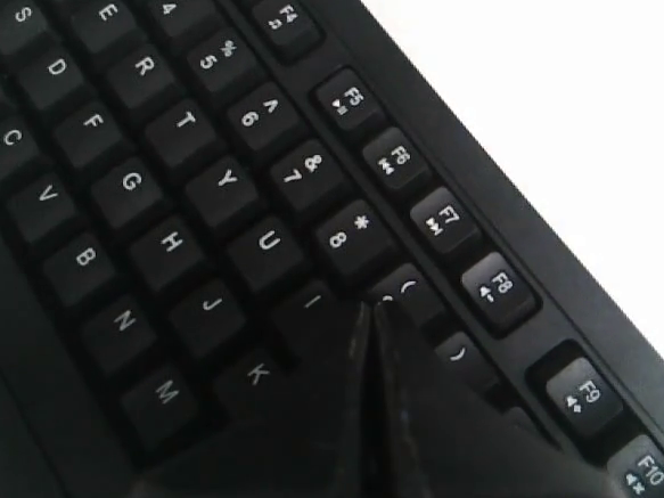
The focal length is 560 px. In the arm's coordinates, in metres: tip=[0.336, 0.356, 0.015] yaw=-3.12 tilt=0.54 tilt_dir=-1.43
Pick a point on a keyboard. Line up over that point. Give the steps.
Keyboard: at (219, 173)
Spot straight below the gripper: (371, 369)
Error right in the picture ≈ -0.038 m
Error up in the picture ≈ 0.045 m
Picture right, in the arm's axes = (cos(yaw), sin(yaw)) = (cos(-3.12), sin(-3.12)) = (-1.000, -0.022)
Picture up, in the arm's axes = (-sin(yaw), cos(yaw)) = (0.022, -1.000)
Move = error right × picture right + error up × picture up = -0.038 × (-1.000, -0.022) + 0.045 × (0.022, -1.000) = (0.039, -0.044) m
Goal = tip + move = (0.336, 0.356) + (0.039, -0.044) = (0.375, 0.312) m
Distance to move = √(0.039² + (-0.044)²) = 0.059 m
Lined up already (within 0.02 m)? 0.059 ≥ 0.02, so no
